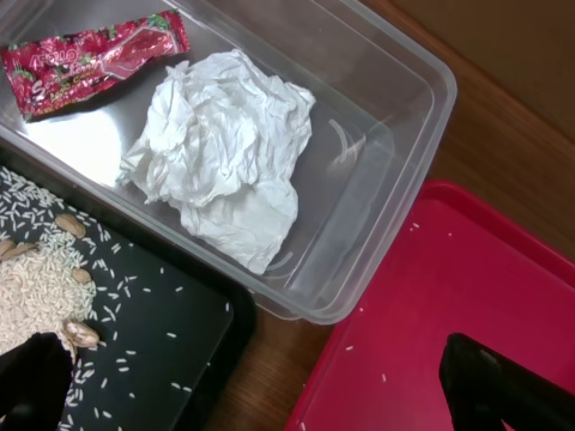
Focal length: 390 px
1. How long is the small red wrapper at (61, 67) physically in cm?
13.4
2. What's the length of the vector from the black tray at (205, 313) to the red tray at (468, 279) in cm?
23.1
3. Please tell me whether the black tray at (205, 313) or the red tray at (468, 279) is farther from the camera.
red tray
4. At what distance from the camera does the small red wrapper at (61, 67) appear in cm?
28.8
